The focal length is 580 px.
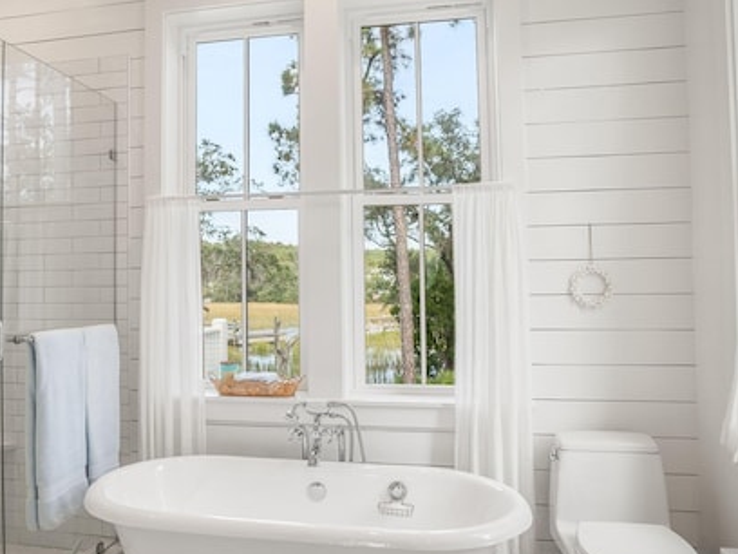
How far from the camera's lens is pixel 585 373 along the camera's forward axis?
8.37 ft

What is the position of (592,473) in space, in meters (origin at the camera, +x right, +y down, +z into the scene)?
(0.85, 0.76, 2.29)

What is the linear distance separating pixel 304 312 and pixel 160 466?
0.94m

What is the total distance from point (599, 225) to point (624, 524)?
119 centimetres

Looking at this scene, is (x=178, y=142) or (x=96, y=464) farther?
(x=178, y=142)

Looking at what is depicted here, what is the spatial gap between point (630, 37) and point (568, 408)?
1587 millimetres

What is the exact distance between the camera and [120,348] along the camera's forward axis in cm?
281

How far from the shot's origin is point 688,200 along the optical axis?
2.56m

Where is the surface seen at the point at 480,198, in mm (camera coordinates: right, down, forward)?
(458, -328, 2527)

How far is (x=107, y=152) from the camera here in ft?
9.24

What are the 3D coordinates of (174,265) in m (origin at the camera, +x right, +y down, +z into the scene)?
(-0.92, -0.05, 2.65)

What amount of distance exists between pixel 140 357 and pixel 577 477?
1992mm

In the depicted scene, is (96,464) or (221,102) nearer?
(96,464)

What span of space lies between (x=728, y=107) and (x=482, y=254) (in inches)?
38.8

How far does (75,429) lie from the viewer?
2.26 metres

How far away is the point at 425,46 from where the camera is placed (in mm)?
2853

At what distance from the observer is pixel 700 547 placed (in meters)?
2.46

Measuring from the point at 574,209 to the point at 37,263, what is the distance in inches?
92.1

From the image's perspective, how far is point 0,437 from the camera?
7.26 feet

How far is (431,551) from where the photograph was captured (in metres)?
1.69

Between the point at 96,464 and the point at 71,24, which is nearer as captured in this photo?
the point at 96,464
